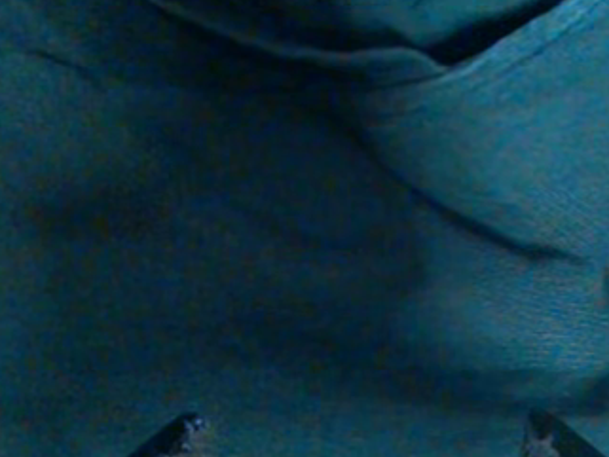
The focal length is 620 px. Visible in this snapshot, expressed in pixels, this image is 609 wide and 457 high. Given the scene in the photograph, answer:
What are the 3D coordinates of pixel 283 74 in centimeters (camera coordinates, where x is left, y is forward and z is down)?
(0.5, 16.5, -4.1)

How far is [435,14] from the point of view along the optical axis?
16.7cm

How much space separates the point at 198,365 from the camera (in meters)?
0.154

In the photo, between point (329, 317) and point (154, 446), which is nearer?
point (154, 446)

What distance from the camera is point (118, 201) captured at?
157 millimetres

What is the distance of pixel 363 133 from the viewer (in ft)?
0.546

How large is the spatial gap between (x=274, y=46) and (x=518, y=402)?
4.59 inches

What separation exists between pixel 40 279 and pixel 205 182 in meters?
0.046

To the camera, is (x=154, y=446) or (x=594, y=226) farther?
(x=594, y=226)

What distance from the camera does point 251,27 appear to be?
0.163m

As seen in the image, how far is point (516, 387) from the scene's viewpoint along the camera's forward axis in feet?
0.542

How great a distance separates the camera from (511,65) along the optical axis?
0.540 feet

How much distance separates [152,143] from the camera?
0.160 m

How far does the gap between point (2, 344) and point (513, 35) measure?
15.6cm

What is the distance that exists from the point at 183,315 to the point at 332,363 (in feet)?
0.129

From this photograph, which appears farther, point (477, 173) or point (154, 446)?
point (477, 173)

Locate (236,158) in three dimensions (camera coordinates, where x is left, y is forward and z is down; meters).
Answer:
(0.017, 0.162, -0.018)

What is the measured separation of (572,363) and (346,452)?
69 mm

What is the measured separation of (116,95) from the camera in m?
0.161

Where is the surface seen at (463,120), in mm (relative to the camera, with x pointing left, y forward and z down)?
(-43, 164, -29)
